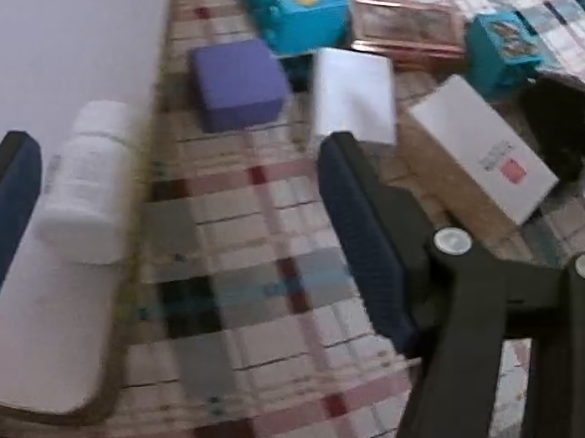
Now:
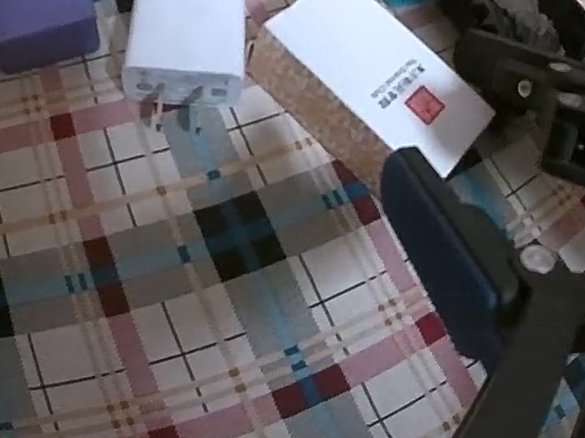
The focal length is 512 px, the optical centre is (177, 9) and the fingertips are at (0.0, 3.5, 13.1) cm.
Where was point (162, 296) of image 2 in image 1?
[334, 300]
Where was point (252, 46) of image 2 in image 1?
[398, 125]
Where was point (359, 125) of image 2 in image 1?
[471, 184]
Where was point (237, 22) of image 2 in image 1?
[389, 107]
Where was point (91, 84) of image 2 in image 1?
[276, 145]
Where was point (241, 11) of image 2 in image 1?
[391, 99]
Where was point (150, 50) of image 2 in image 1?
[329, 124]
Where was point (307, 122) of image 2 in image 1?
[430, 181]
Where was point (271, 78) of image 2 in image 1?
[408, 148]
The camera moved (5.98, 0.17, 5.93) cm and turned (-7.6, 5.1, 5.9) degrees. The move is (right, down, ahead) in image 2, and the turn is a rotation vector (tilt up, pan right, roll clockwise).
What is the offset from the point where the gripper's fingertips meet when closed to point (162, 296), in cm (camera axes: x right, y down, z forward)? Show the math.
In image 1: (334, 300)
Lens distortion: too large to triangulate
Depth by eye ≈ 13.1 cm
Right of the camera ≈ -0.4 cm
Down from the camera ≈ 8.3 cm
Offset = (right, down, depth) - fingertips = (-0.4, 8.3, 13.1) - (0.0, 3.5, 13.1) = (-0.4, 4.8, 0.0) cm
Between the fingers? no
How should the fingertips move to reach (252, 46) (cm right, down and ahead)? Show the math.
In image 1: (398, 125)
Lens distortion: too large to triangulate
Depth by eye ≈ 17.5 cm
Right of the camera = (x - centre x) * depth / focal length = (252 - 177) * 17.5 / 512 = 2.6 cm
Down from the camera = (y - centre y) * depth / focal length = (46 - 9) * 17.5 / 512 = 1.3 cm
Offset = (right, down, depth) - fingertips = (2.6, 1.3, 17.5) - (0.0, 3.5, 13.1) = (2.6, -2.2, 4.4) cm
Between the fingers? no
